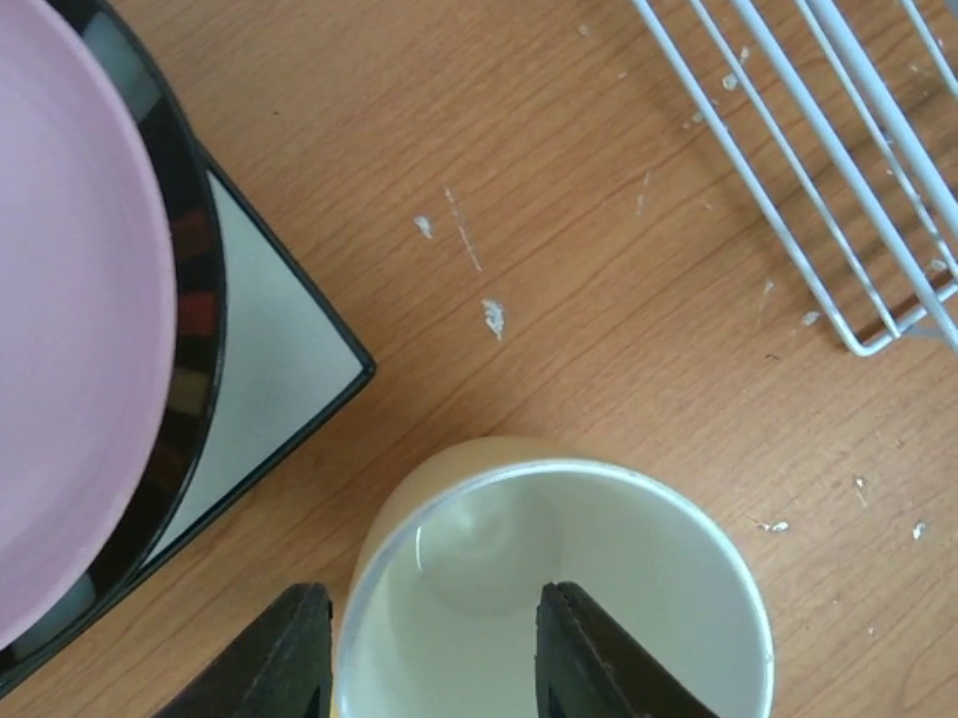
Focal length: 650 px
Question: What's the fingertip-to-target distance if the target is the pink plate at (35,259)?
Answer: The pink plate lies roughly 15.0 centimeters from the fingertips.

